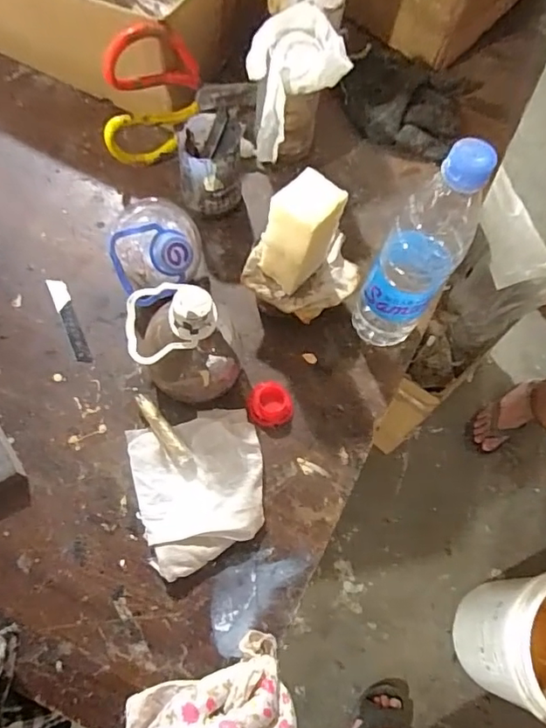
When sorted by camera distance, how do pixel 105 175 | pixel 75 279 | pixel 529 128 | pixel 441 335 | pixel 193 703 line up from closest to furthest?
pixel 193 703, pixel 75 279, pixel 105 175, pixel 441 335, pixel 529 128

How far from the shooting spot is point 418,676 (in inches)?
42.97

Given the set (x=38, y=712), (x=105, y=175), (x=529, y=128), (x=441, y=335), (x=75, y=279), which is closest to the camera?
(x=38, y=712)

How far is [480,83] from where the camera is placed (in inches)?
26.49

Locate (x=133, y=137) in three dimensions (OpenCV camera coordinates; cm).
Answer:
(-16.0, -24.9, 62.9)

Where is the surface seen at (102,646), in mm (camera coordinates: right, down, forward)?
(-149, 246, 409)

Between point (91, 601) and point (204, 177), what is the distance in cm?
41.6

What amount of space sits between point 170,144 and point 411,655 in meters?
1.14

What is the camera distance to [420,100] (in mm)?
645

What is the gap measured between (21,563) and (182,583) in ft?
0.47

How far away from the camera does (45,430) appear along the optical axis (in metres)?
0.48

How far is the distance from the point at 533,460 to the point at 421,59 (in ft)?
3.24

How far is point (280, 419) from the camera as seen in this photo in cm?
49.8

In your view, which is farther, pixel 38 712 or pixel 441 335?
pixel 441 335

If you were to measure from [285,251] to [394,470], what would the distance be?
96.6 cm

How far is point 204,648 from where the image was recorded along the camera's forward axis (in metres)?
0.42

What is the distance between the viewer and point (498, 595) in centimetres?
102.0

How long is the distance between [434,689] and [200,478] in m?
0.99

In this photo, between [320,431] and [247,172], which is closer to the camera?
[320,431]

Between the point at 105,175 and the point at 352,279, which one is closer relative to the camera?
the point at 352,279

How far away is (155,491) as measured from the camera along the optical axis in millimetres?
456

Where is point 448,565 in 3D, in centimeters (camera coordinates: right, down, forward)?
(42.8, 49.5, 120.0)

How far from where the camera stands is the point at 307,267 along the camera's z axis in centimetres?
48.8
